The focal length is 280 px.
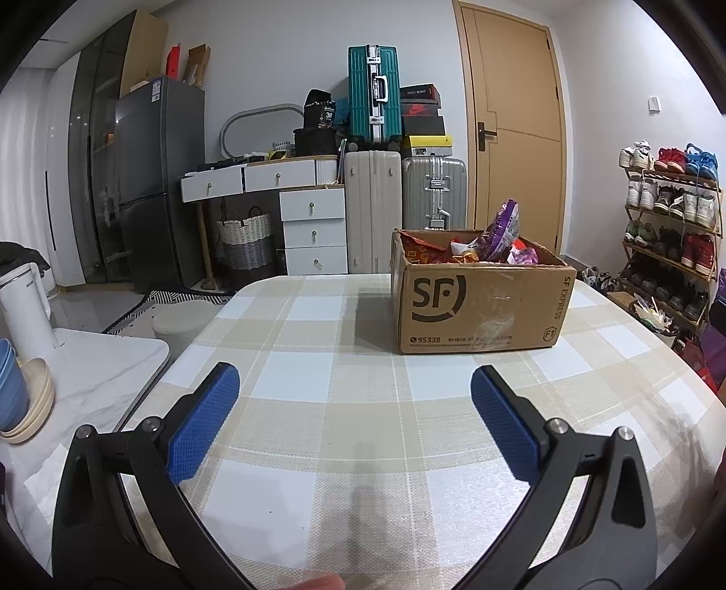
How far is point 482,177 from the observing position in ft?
7.98

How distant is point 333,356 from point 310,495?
20.6cm

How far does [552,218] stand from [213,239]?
3.50 meters

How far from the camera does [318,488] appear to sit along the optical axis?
0.599ft

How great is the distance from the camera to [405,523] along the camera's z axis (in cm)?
14.7

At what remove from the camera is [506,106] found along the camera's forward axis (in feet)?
6.95

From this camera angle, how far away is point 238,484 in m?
0.18

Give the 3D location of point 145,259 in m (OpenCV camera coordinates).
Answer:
(-1.987, -0.253, 2.080)

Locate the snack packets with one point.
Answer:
(481,248)

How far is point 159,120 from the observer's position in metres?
1.59

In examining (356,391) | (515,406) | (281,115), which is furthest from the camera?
(281,115)

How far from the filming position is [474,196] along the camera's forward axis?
8.227 ft

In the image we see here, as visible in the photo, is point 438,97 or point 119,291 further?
point 119,291

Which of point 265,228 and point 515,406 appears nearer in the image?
point 515,406

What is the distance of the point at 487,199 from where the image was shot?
8.226 ft

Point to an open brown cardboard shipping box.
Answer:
(481, 304)

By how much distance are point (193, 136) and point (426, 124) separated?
2.03 metres

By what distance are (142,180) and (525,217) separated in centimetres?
379.3

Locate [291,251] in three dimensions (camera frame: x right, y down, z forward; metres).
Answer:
(-0.457, -0.246, 1.942)

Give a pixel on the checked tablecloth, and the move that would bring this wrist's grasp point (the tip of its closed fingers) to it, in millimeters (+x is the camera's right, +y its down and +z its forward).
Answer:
[345, 436], offset (-10, 109, 109)
